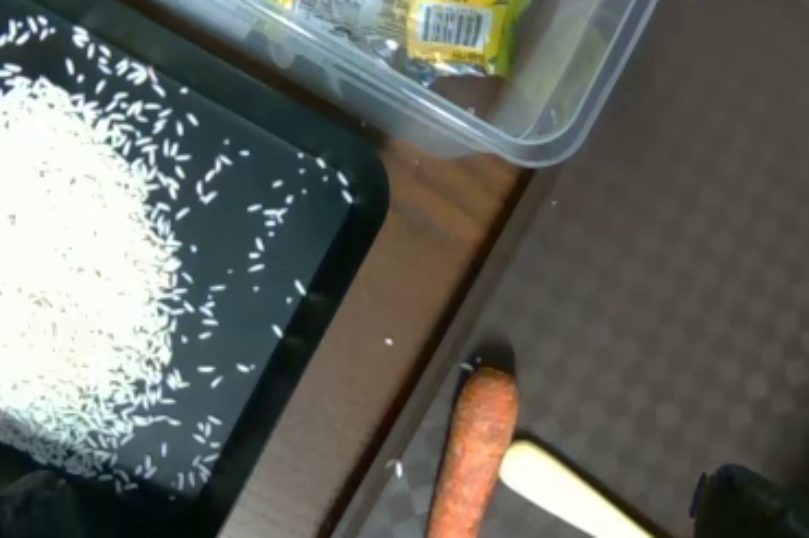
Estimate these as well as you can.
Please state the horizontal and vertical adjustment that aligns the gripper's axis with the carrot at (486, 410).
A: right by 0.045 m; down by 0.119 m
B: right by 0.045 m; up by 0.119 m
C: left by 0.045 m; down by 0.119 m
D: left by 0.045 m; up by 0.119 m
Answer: A
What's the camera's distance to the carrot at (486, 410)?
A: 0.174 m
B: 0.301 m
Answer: B
